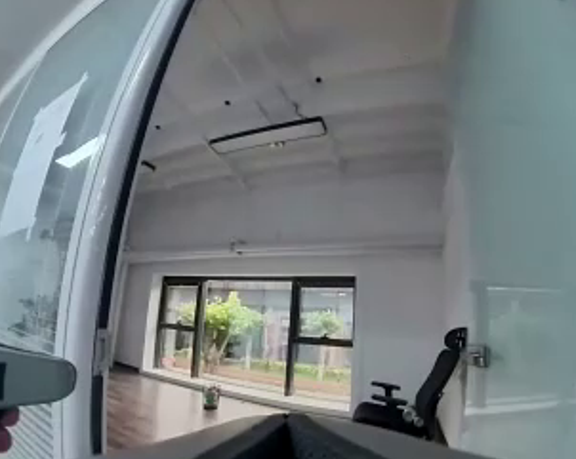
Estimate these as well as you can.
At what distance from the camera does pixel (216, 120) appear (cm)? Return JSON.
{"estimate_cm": 345.1}
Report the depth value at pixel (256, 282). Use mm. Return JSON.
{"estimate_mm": 4539}
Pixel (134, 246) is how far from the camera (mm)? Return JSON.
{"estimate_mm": 5393}
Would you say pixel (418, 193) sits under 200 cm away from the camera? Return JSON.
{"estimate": false}
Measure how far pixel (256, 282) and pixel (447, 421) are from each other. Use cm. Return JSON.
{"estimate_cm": 329.5}
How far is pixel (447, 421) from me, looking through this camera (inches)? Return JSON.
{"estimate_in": 82.2}
